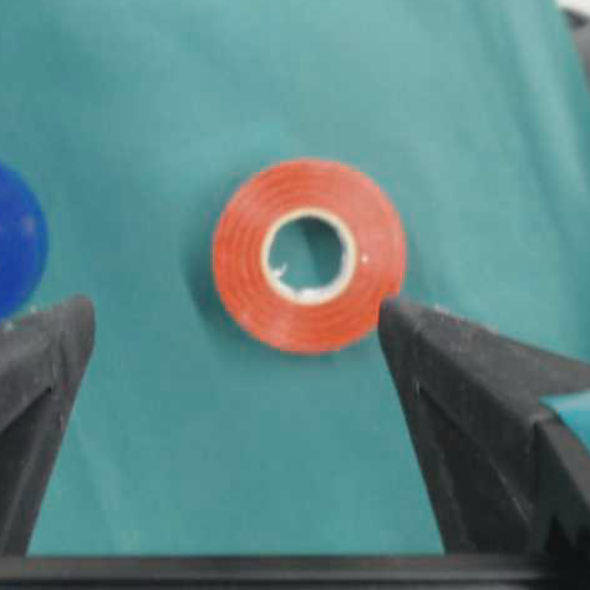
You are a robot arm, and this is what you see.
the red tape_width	3in
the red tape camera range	12in
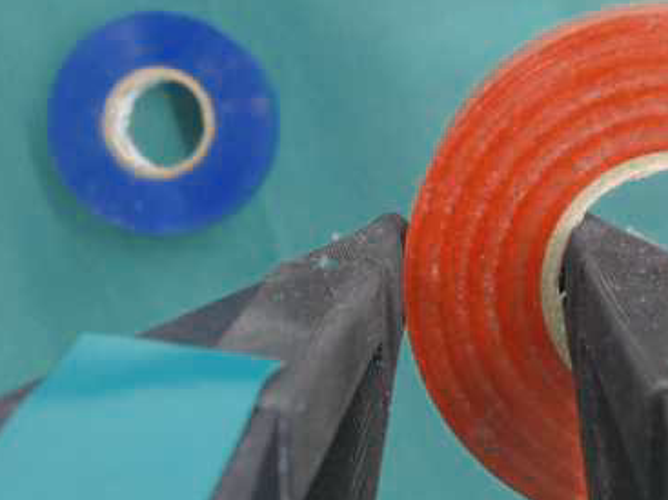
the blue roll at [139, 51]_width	3in
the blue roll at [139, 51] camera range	16in
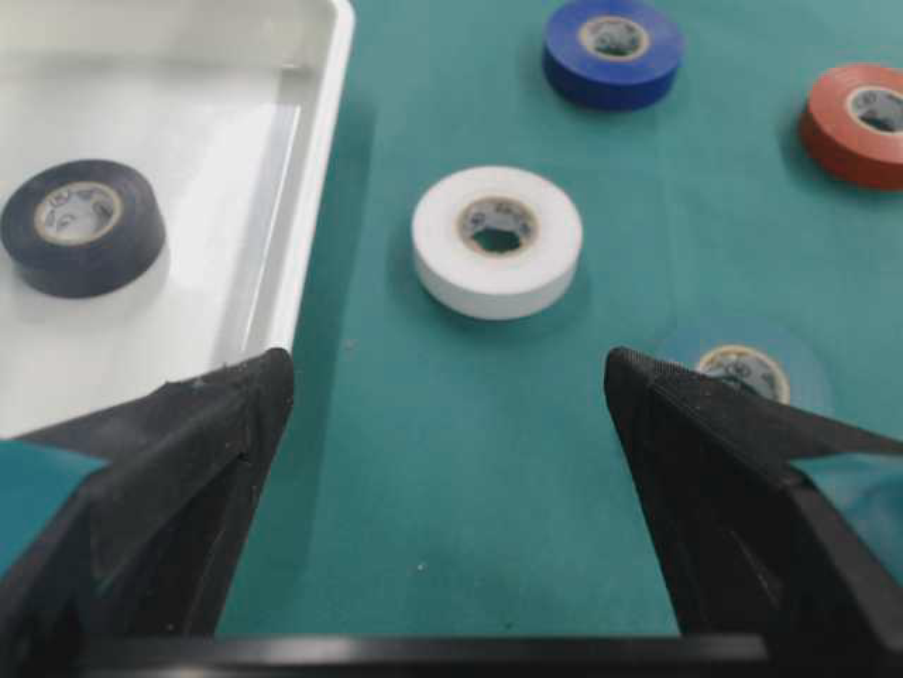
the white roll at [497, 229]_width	3in
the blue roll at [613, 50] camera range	19in
